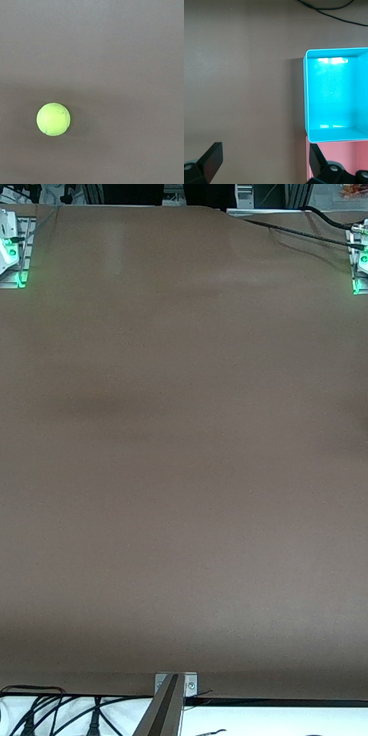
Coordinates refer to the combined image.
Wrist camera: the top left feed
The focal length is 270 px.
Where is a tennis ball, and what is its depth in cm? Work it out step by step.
Pixel: (53, 118)
Opposite edges: (36, 119), (70, 119)
Apparent span = 70 - 36 = 34 px
Actual span ≈ 6.8 cm
Distance from the camera = focal length * actual span / apparent span = 270 * 6.8 / 34 = 54.0 cm
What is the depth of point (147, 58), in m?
0.527
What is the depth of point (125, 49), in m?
0.522
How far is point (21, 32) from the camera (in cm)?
51.5
